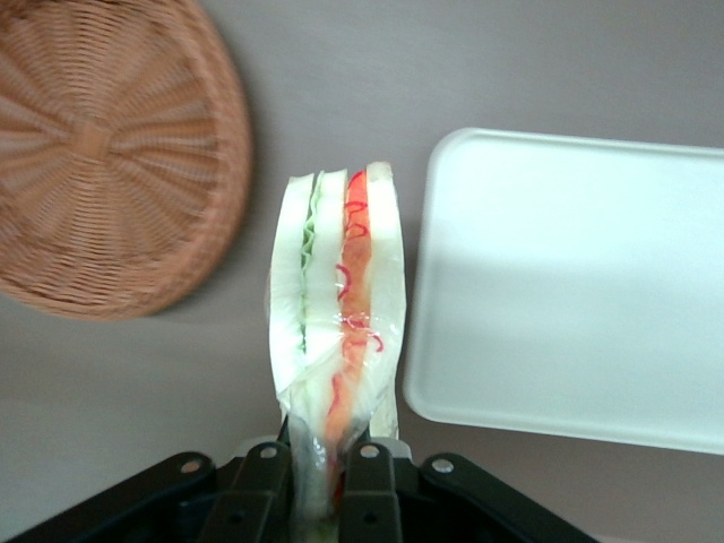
Input: What's the distance from my viewpoint to the cream tray near 577,272? (in centimetres)
It may not be in the frame, in which case answer 'none'.
Output: 38.0
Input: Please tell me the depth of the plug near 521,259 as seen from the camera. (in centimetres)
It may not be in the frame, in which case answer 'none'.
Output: none
Input: Any idea how far the point at 218,149 is from the reddish-brown wicker basket near 102,147? (in centimetres)
It may not be in the frame, in which case answer 'none'.
Output: 10.4
Input: For the point at 240,111 and the sandwich, whose distance to the camera is larger? It may not be in the frame, in which case answer 'none'.
Output: point at 240,111
Input: what is distance of the point at 332,236 to the camera
(in centimetres)
Output: 16.2
